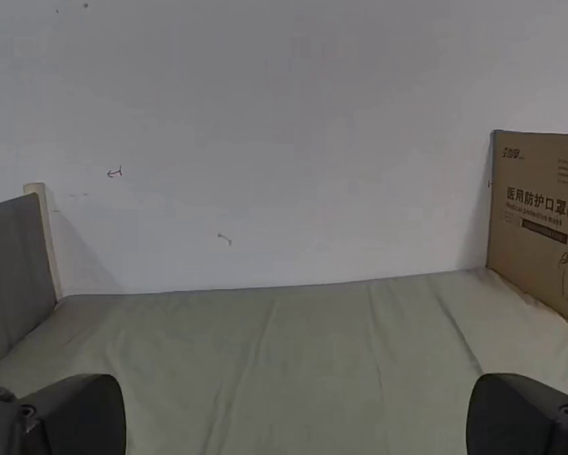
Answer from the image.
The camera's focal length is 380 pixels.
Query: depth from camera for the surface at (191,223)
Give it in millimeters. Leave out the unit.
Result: 1146
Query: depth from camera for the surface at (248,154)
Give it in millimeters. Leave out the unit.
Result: 1115
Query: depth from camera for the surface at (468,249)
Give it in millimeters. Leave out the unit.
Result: 1257
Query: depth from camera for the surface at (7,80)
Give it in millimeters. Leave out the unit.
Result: 977
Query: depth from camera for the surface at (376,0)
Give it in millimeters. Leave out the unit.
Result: 1029
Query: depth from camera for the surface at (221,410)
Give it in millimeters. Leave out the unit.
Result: 632
